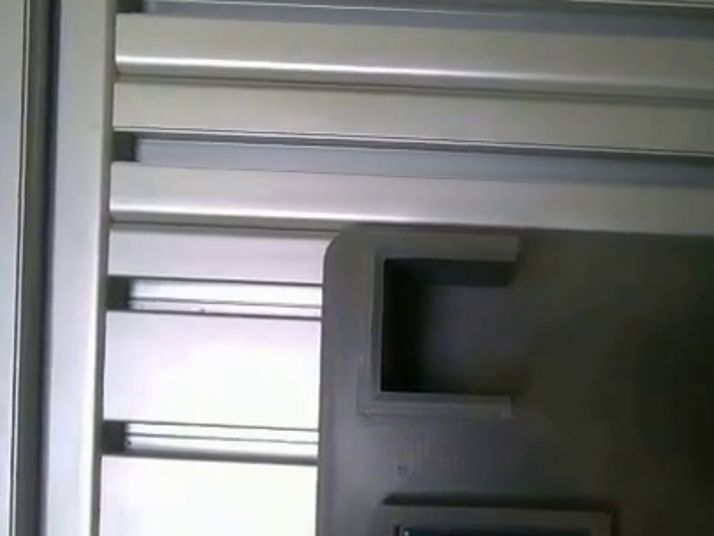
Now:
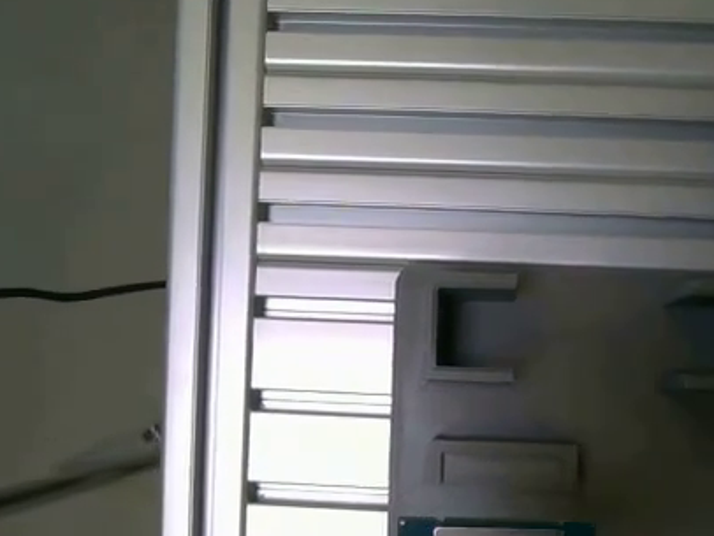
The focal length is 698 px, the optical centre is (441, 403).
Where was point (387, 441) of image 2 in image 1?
[313, 501]
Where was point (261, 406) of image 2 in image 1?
[123, 446]
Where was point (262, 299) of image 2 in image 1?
[122, 282]
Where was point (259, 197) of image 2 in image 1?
[114, 124]
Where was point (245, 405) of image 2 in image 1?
[94, 447]
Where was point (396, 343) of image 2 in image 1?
[325, 352]
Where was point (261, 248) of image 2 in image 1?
[117, 204]
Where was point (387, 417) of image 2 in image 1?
[313, 463]
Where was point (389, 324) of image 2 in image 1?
[315, 321]
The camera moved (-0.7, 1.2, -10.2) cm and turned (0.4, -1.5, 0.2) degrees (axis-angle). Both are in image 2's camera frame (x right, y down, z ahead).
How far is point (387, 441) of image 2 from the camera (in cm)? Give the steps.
Match in image 1: (313, 501)
Lens distortion: small
Corrected for the turn = (313, 501) rotated by (-0.4, 1.5, -0.2) degrees = (332, 506)
Shift in y = 506 - 441 = 65 px
Pixels from centre = 506 - 403 = 103 px
Depth = (focal length * move down - pixels from centre * move ahead) / shift = (698 * 1.2 - 103 * (-10.2)) / 65 = (837.6 - (-1050.6)) / 65 = 1888.2 / 65 = 29.0 cm
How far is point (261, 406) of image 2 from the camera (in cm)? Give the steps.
Match in image 1: (123, 446)
Lens distortion: small
Corrected for the turn = (123, 446) rotated by (-0.4, 1.5, -0.2) degrees = (145, 451)
Shift in x = 145 - 261 = -116 px
Pixels from centre = 145 - 441 = -296 px
Depth = (focal length * move right - pixels from centre * move ahead) / shift = (698 * (-0.7) - (-296) * (-10.2)) / (-116) = (-488.6 - 3019.2) / (-116) = -3507.8 / (-116) = 30.2 cm
